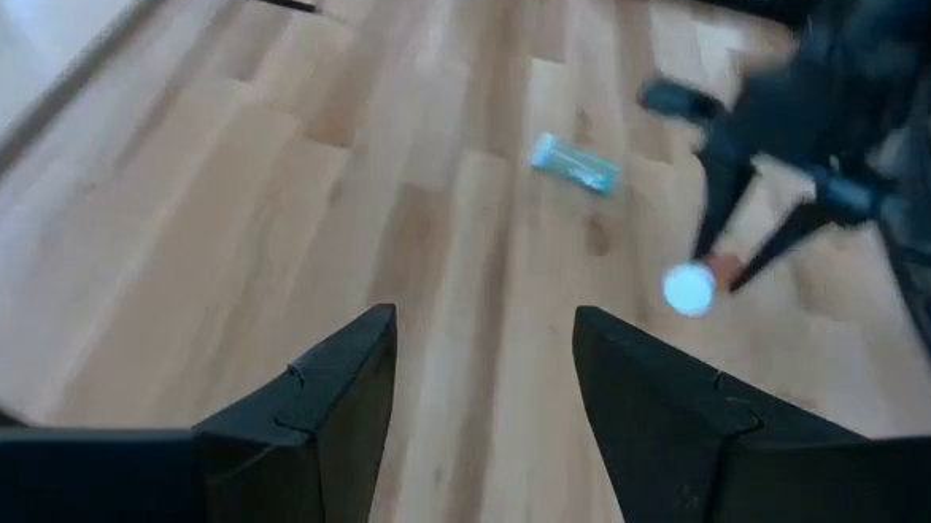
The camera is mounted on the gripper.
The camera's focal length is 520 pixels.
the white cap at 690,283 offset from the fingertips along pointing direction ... 23.7 centimeters
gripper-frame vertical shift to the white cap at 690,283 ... 9.8 centimeters down
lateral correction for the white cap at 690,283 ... right
